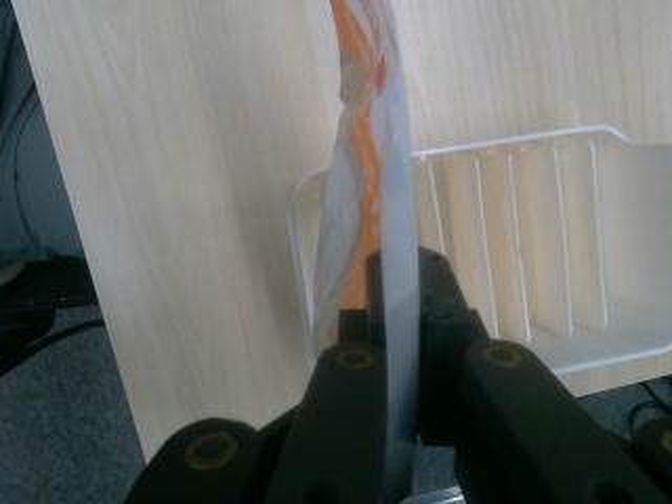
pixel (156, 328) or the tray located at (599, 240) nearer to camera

the tray located at (599, 240)

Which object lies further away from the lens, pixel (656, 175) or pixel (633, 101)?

pixel (633, 101)

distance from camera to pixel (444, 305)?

around 8.6cm

